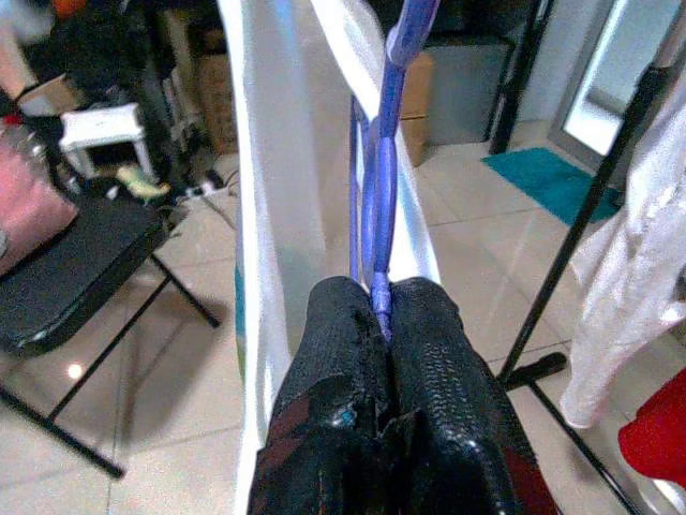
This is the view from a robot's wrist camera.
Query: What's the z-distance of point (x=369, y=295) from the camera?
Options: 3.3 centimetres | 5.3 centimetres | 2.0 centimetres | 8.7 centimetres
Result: 8.7 centimetres
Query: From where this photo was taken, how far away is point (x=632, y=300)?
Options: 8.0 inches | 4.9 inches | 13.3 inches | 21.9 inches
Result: 21.9 inches
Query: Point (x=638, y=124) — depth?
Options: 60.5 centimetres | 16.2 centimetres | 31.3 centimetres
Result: 60.5 centimetres
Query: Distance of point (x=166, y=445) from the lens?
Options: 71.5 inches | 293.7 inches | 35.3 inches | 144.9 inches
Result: 35.3 inches
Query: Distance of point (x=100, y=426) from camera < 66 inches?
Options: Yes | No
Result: Yes
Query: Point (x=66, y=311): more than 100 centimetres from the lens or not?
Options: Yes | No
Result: No
